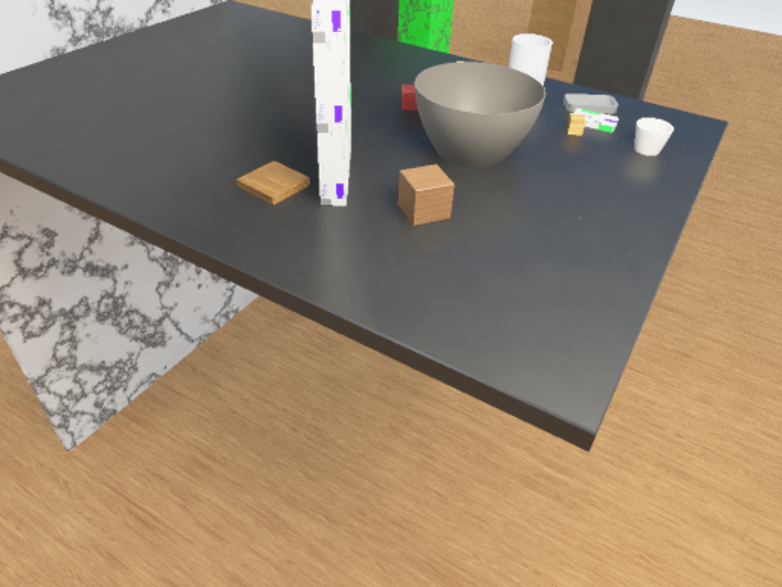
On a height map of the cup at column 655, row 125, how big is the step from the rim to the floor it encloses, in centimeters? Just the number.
3.4
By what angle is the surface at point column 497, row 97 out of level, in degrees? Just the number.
70
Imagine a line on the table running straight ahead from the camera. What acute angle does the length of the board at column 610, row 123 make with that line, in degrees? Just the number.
65
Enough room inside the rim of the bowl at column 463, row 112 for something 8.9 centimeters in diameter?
Yes
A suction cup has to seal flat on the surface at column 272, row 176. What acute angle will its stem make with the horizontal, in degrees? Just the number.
90
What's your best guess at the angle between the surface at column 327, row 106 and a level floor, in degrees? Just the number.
90
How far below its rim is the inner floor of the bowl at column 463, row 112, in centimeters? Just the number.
9.7
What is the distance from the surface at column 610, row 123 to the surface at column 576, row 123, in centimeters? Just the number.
7.1
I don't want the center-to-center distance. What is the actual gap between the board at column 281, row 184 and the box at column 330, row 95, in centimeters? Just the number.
1.9
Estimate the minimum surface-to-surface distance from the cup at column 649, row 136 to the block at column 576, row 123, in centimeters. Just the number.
7.7
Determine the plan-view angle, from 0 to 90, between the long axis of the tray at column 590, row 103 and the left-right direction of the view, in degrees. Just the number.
0
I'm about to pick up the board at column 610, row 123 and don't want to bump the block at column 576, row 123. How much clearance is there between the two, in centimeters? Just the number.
1.8
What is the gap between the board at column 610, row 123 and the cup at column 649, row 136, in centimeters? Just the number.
4.7
